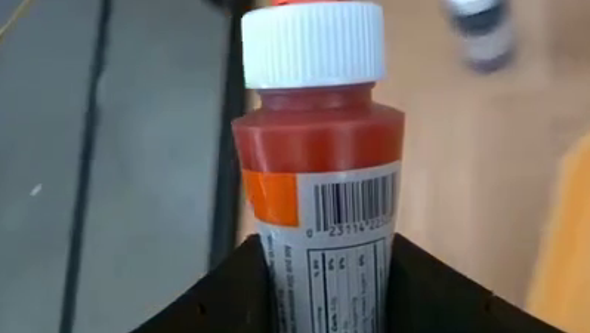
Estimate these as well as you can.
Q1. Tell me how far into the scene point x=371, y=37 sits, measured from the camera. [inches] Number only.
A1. 3.5

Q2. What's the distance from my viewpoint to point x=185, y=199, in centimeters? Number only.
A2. 153.6

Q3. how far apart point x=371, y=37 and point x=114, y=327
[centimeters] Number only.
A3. 168.0

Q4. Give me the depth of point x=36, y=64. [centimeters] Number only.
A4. 209.1

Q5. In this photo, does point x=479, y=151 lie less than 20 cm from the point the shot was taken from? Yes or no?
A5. No.

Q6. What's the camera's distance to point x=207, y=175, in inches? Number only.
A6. 59.7

